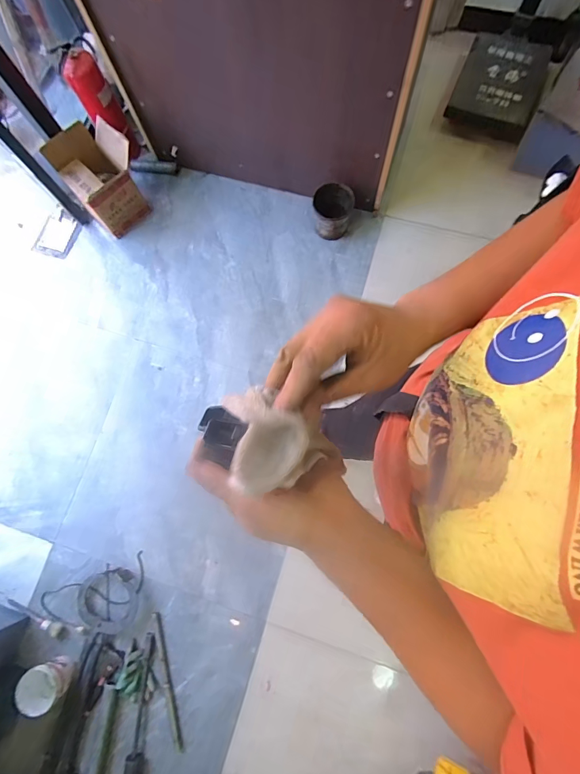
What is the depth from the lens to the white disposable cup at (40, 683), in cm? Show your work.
Opposite edges: (68, 658), (18, 712)
Real span across the line of sight: about 22.9 cm
Span in the image = sqrt((68 - 18)^2 + (712 - 658)^2) = 74 px
Focal length: about 380 px
Distance = focal length * real span / span in the image = 380 * 22.9 / 74 = 117.6 cm
